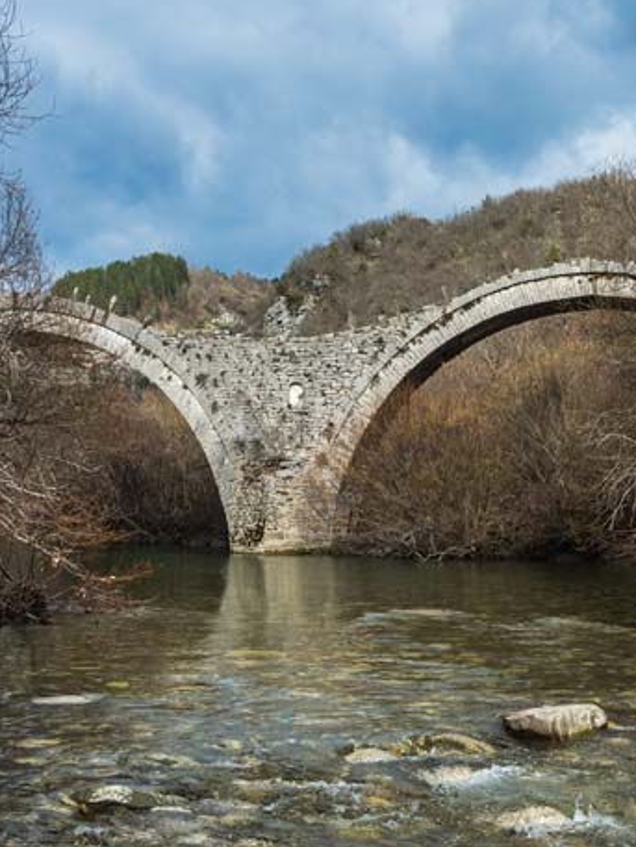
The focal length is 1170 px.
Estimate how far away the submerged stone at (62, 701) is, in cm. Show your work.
Edge pixels: (31, 701), (100, 700)
Real size ≈ 34.5 cm
Size in pixels = sqrt((100 - 31)^2 + (701 - 700)^2) = 69 px
Distance from the camera = focal length * real size / size in pixels = 1170 * 34.5 / 69 = 585.0 cm
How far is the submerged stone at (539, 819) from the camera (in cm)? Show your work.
Edge pixels: (494, 825), (572, 818)
Real size ≈ 24.2 cm
Size in pixels = sqrt((572 - 494)^2 + (825 - 818)^2) = 78 px
Distance from the camera = focal length * real size / size in pixels = 1170 * 24.2 / 78 = 363.0 cm
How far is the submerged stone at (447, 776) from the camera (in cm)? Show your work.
Edge pixels: (420, 775), (481, 774)
Real size ≈ 22.1 cm
Size in pixels = sqrt((481 - 420)^2 + (775 - 774)^2) = 61 px
Distance from the camera = focal length * real size / size in pixels = 1170 * 22.1 / 61 = 423.9 cm
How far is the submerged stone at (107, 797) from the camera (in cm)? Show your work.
Edge pixels: (71, 802), (153, 794)
Real size ≈ 27.7 cm
Size in pixels = sqrt((153 - 71)^2 + (802 - 794)^2) = 82 px
Distance from the camera = focal length * real size / size in pixels = 1170 * 27.7 / 82 = 395.2 cm
